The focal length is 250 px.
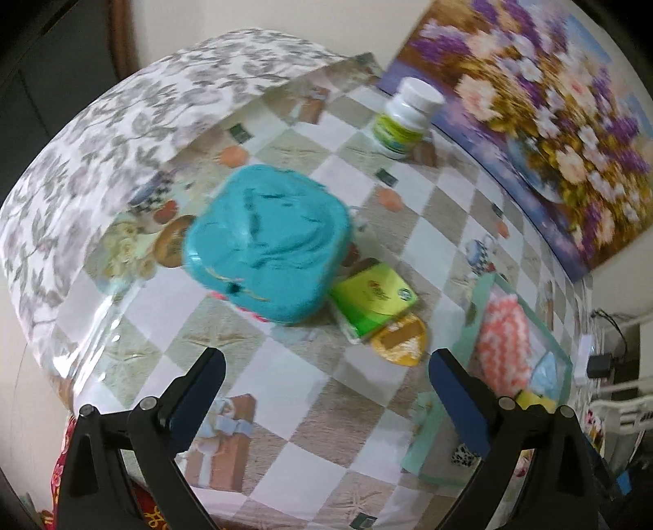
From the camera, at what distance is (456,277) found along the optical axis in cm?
26.3

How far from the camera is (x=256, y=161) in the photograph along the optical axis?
0.238 meters

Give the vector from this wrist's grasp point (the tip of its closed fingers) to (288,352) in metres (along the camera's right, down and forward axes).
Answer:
(-0.030, 0.025, 0.068)

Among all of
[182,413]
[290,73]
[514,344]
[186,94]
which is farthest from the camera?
[290,73]

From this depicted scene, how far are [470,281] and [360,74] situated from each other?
0.397m

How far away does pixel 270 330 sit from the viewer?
20.0 cm

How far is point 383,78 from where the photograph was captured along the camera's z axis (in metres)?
0.326

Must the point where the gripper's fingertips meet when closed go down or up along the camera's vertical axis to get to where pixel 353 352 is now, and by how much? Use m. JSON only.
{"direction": "down", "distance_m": 0.029}

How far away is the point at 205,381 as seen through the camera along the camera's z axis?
0.086 metres

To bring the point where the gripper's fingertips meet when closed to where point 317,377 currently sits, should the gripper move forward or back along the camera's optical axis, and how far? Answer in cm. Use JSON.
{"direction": "forward", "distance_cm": 6.8}

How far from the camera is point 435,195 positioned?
0.292 m

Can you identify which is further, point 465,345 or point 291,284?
point 465,345

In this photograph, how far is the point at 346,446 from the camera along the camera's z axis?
0.604 ft

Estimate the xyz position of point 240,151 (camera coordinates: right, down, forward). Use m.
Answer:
(-0.090, -0.137, 0.233)

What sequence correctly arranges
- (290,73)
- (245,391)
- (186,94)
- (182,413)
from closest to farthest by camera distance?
(182,413)
(245,391)
(186,94)
(290,73)

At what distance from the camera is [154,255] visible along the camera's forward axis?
0.607 feet

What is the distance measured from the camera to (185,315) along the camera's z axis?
18.4 cm

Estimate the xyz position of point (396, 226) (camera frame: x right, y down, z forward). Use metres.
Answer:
(0.077, -0.058, 0.260)

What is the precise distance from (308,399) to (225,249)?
14.0 cm

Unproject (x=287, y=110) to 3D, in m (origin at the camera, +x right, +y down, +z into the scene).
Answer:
(-0.048, -0.216, 0.263)

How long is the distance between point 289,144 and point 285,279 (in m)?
0.204

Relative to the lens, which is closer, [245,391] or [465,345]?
[245,391]

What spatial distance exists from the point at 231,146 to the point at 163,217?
10.5 cm

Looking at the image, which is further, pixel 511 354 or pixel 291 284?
pixel 511 354

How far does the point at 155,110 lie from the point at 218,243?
0.995 ft

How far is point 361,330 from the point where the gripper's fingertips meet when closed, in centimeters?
6.0

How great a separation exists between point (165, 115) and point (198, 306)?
0.270 meters
